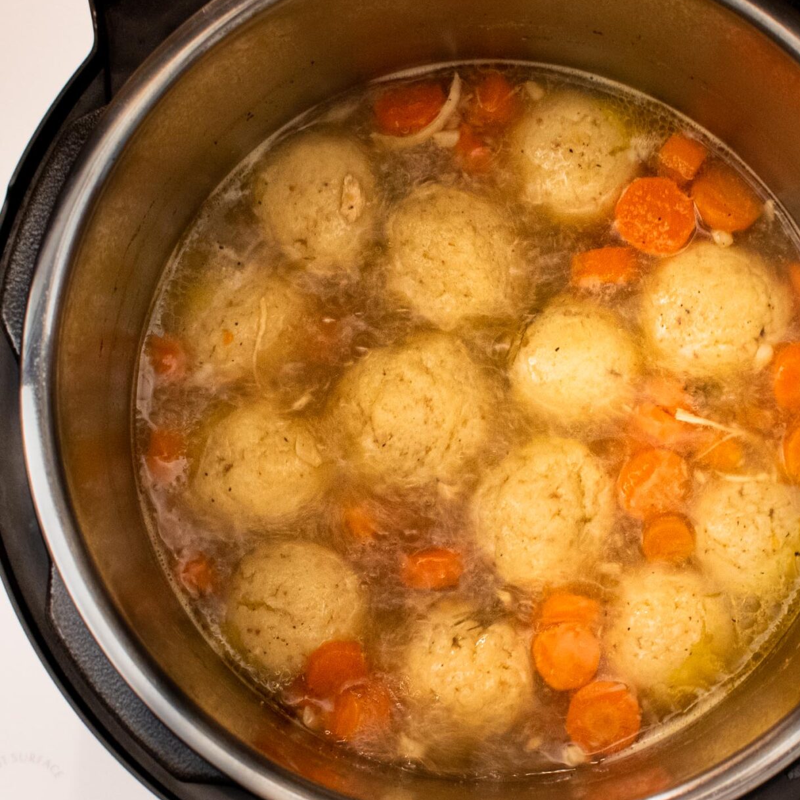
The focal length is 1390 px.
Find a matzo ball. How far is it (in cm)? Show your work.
Pixel: (415, 412)
Endpoints: (336, 434), (493, 387)
Span in pixels = √((493 − 336)² + (434 − 387)²) = 164 px
Physical span ≈ 4.7 cm
Distance = focal length × physical span ÷ span in pixels = 1390 × 4.7 ÷ 164 = 39.8 cm
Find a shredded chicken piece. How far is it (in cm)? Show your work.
Pixel: (259, 341)
Endpoints: (255, 383), (263, 299)
Span in pixels = √((263 − 255)² + (383 − 299)²) = 84 px
Physical span ≈ 2.5 cm
Distance = focal length × physical span ÷ span in pixels = 1390 × 2.5 ÷ 84 = 41.4 cm
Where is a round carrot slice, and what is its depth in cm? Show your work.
Pixel: (655, 216)
Endpoints: (626, 188), (685, 244)
Span in pixels = √((685 − 626)² + (244 − 188)²) = 81 px
Physical span ≈ 2.5 cm
Distance = focal length × physical span ÷ span in pixels = 1390 × 2.5 ÷ 81 = 42.9 cm
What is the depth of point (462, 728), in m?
0.40
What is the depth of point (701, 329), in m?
0.40
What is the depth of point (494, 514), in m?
0.40
